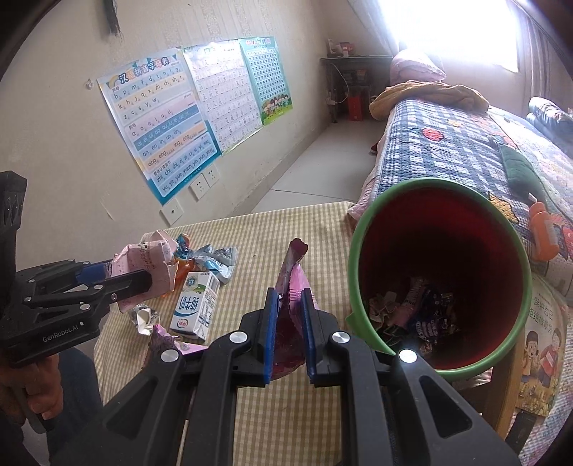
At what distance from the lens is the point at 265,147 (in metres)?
1.25

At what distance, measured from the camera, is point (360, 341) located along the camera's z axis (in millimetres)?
75

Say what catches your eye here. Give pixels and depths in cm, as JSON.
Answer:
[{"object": "bin", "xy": [362, 251], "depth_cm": 24.1}, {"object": "white carton", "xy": [195, 305], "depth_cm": 30.8}, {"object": "thin pink bag", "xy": [292, 283], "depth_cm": 12.6}]

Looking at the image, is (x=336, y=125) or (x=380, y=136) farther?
(x=336, y=125)

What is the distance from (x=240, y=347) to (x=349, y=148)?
1.74m

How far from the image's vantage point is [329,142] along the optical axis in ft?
5.53

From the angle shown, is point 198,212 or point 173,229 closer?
point 173,229

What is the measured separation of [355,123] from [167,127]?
1837mm

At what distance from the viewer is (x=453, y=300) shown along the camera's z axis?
32.0 cm

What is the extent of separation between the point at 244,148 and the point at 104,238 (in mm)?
832

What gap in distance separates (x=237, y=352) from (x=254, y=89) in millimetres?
1320

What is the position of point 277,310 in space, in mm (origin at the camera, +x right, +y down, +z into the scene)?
(-4, 33, 102)

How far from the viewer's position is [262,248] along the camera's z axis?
1.341 ft

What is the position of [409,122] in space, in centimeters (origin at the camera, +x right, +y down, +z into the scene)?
(43.0, -41.9, 60.0)

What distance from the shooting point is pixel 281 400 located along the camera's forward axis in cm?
22.3

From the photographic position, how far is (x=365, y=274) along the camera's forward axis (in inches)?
10.68

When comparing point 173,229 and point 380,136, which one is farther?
point 380,136

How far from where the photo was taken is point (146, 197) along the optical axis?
696 millimetres
